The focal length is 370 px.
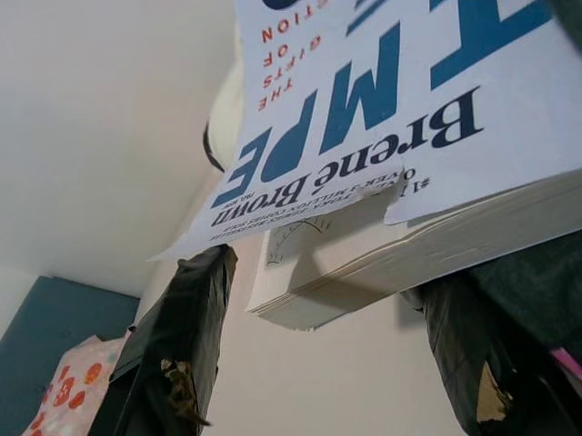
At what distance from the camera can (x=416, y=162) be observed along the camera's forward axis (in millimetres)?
78

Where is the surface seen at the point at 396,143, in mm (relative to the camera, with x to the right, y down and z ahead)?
(25, -17, 88)

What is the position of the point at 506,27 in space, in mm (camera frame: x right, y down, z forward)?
(46, -40, 79)

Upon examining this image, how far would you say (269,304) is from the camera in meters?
0.12

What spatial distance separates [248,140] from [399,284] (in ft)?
0.35

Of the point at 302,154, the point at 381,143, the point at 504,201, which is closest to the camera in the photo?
the point at 504,201

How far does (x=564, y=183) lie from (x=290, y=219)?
0.200 ft

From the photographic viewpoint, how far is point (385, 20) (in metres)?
0.13

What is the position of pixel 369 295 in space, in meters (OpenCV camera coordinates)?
(0.022, 0.023, 0.105)

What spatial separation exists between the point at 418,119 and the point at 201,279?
62 millimetres

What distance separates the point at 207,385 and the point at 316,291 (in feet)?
0.14

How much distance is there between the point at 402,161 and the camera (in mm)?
82

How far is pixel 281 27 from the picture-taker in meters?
0.18

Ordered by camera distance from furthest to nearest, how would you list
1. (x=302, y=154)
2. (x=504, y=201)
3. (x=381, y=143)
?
(x=302, y=154), (x=381, y=143), (x=504, y=201)

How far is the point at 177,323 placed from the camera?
6.8 cm

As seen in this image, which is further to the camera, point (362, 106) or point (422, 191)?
point (362, 106)

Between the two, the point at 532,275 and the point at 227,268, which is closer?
the point at 532,275

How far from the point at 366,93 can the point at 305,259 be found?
0.183 feet

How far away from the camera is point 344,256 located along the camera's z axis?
0.316 ft

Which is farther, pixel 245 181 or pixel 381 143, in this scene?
pixel 245 181

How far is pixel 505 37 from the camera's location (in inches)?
3.06

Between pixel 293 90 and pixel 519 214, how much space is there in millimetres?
117

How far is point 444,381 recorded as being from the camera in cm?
8.2
